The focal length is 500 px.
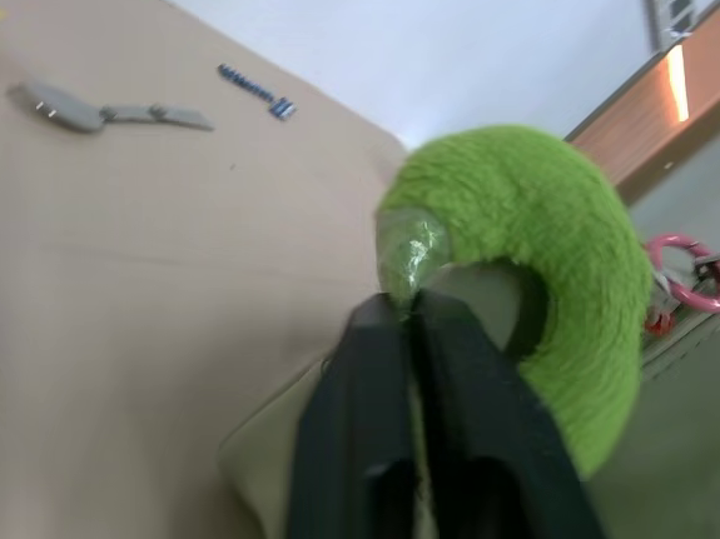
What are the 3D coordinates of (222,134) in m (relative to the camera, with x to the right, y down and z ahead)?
(-0.101, -0.100, 0.369)

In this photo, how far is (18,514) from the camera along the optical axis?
12.3cm

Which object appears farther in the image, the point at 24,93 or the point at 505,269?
the point at 24,93

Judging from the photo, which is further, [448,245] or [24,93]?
[24,93]

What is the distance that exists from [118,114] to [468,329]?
266mm

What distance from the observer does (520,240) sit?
104mm

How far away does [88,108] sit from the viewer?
0.259 m

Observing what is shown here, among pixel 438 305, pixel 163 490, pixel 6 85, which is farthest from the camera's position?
pixel 6 85

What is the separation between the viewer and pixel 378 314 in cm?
8.5

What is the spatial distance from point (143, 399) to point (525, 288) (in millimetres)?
134

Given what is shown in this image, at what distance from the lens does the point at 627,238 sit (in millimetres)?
101

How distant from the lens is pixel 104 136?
0.262 m

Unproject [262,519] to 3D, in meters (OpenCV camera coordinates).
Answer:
(-0.029, 0.075, 0.147)

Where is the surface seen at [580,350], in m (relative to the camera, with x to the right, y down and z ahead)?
(0.043, 0.016, 0.098)

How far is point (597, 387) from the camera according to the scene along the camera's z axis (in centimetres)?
9.6

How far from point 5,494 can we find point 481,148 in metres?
0.144

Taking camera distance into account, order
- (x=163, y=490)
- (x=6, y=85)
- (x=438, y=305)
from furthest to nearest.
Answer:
(x=6, y=85)
(x=163, y=490)
(x=438, y=305)

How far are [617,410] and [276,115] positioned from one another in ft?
1.451

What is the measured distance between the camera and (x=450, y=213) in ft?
0.325

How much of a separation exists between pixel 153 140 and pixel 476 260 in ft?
0.816

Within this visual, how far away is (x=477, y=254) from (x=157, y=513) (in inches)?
4.83

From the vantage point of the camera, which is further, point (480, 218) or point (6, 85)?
point (6, 85)

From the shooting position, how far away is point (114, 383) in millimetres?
167
